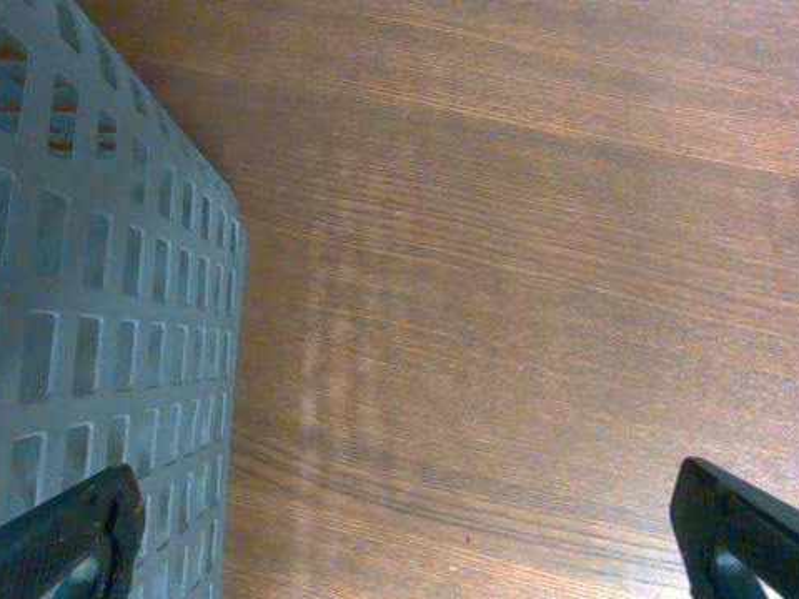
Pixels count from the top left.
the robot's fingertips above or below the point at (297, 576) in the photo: above
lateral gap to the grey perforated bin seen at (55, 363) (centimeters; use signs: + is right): -10.8
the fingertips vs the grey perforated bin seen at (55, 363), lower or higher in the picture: lower
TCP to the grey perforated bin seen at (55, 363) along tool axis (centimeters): 6.7
